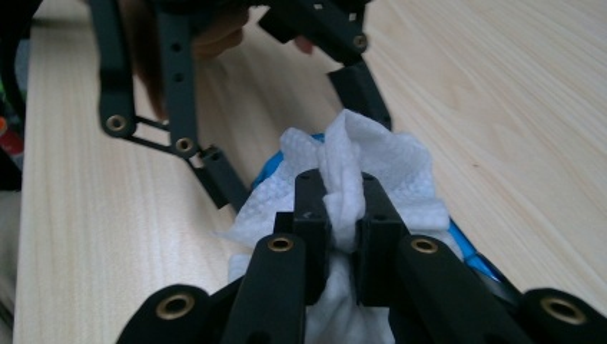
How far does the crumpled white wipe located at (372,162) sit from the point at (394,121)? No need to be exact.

0.09 meters

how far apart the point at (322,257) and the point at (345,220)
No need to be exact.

0.01 meters

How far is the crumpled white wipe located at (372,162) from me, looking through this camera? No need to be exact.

0.10 meters

